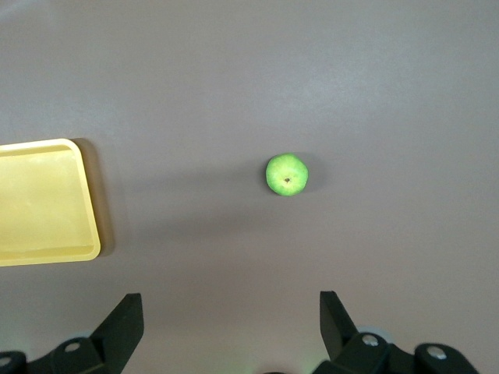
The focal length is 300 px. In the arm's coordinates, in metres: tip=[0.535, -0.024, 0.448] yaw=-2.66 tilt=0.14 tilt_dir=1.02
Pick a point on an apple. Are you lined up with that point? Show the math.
Apple: pixel (286, 173)
Where the gripper would land: (269, 180)
Offset right in the picture: about 0.031 m
Offset up in the picture: about 0.014 m
Picture right, in the arm's axes = (cos(yaw), sin(yaw)) = (cos(-2.66), sin(-2.66)) = (-0.886, -0.463)
Picture up, in the arm's axes = (-sin(yaw), cos(yaw)) = (0.463, -0.886)
Move = offset right * picture right + offset up * picture up = 0.031 * (-0.886, -0.463) + 0.014 * (0.463, -0.886) = (-0.021, -0.027) m
Goal = tip + move = (0.535, -0.024) + (-0.021, -0.027) = (0.514, -0.051) m
Distance to move = sqrt((-0.021)^2 + (-0.027)^2) = 0.034 m
Lined up (within 0.02 m)? 0.034 >= 0.02, so no
